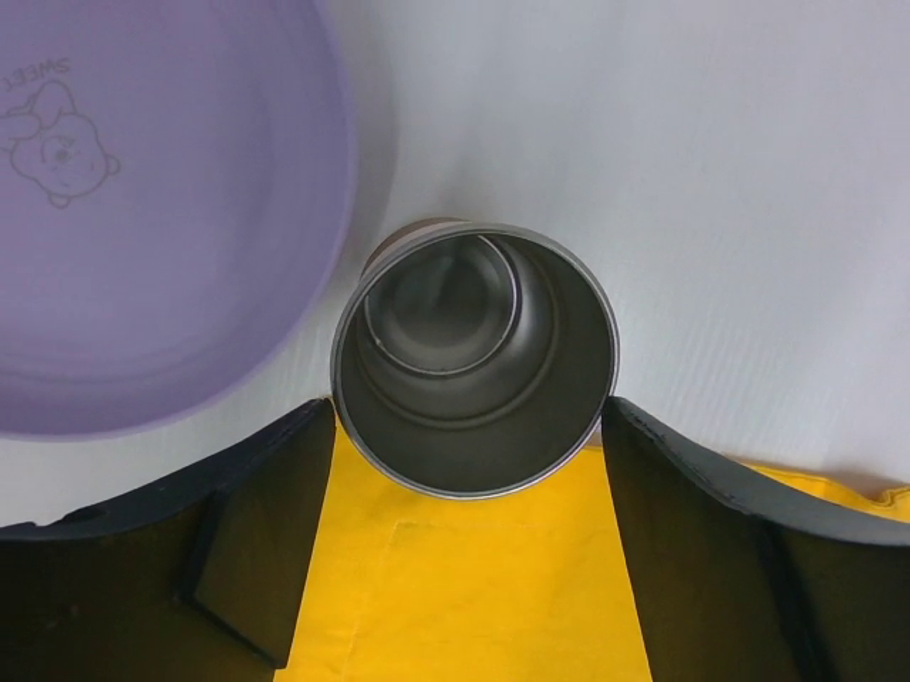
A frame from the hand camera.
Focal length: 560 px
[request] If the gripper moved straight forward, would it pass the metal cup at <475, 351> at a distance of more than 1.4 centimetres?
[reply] yes
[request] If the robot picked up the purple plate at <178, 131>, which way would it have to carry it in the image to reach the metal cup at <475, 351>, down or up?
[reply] down
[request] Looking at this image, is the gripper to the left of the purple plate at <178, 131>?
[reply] no
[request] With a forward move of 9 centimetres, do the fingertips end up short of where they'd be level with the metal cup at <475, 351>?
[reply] no
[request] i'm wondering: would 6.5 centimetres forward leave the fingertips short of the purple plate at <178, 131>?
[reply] yes
